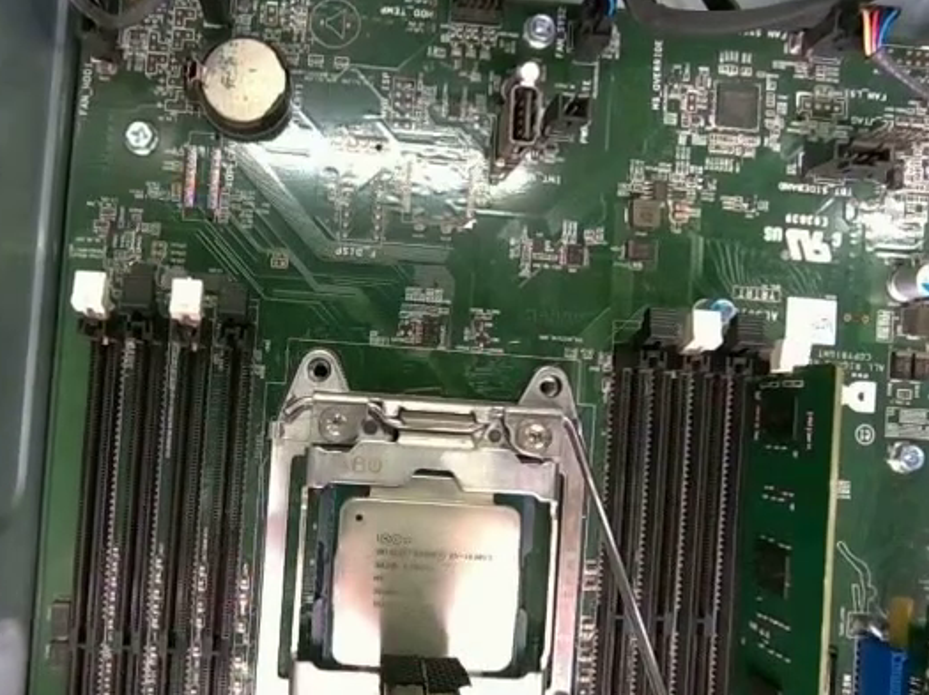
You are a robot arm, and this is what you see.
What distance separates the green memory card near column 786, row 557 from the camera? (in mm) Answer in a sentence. The green memory card near column 786, row 557 is at a depth of 150 millimetres.
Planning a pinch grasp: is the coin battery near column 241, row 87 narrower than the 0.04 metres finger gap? yes
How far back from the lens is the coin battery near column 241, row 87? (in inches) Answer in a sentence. The depth of the coin battery near column 241, row 87 is 6.4 inches.
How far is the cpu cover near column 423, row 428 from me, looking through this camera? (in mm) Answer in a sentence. Relative to the camera, the cpu cover near column 423, row 428 sits at a depth of 163 millimetres.
